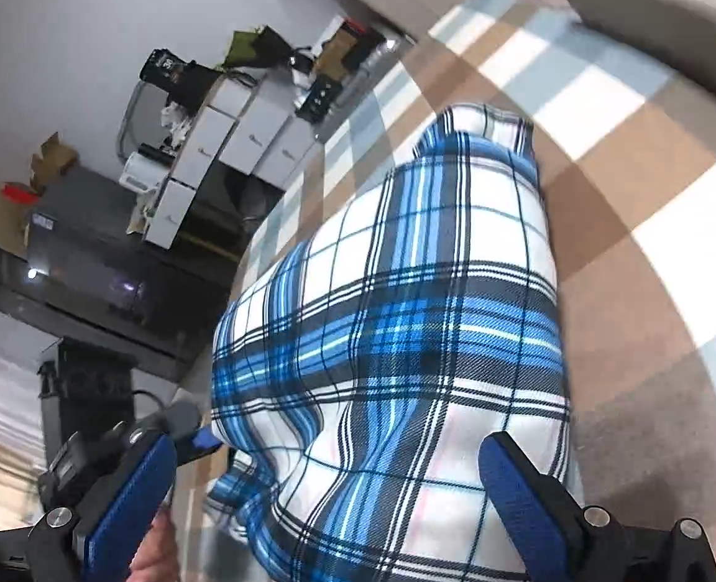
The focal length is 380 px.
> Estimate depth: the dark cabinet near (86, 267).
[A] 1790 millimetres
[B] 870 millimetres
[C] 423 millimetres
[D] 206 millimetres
A
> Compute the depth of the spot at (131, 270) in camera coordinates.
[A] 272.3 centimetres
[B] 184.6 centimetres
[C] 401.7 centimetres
B
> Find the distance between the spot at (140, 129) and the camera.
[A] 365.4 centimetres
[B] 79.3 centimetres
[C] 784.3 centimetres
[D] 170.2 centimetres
D
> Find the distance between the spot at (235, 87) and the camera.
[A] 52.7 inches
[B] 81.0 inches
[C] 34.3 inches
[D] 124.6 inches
A
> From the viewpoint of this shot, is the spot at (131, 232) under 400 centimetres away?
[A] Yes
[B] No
A
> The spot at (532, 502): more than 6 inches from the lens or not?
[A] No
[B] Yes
A
